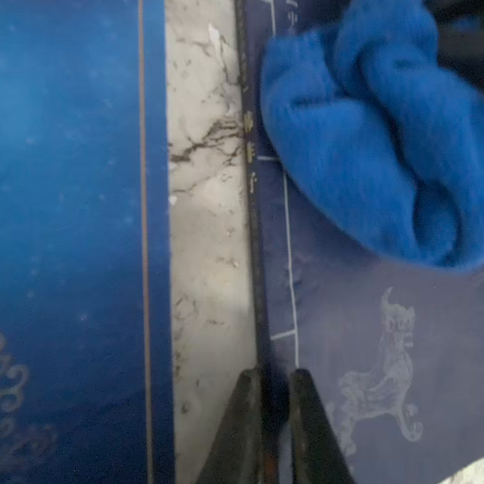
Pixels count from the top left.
Which way should the gripper move sideways to back away from the stiff navy book located at x=404, y=330, left or right, from the camera's view? left
If the limp blue cloth located at x=394, y=139 were pushed directly toward the centre of the photo, which way would it move in the image, right or left? left
Would the limp blue cloth located at x=394, y=139 be right of centre in a horizontally flipped copy of this image? no
To get rid of the stiff navy book located at x=404, y=330 with a single half-width crop, which side should I cut away, right or left? right
